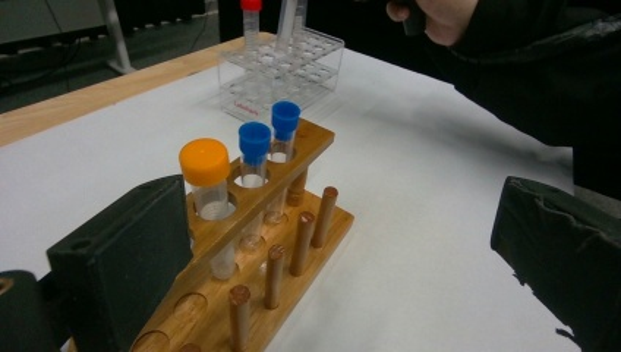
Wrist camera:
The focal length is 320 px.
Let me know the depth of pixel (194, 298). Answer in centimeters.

about 20.2 cm

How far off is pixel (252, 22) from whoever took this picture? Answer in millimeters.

about 346 mm

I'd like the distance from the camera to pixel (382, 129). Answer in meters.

about 0.409 m

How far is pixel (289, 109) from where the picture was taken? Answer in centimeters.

about 18.4 cm

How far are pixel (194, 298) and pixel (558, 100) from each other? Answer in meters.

about 0.378 m

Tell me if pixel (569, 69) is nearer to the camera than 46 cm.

yep

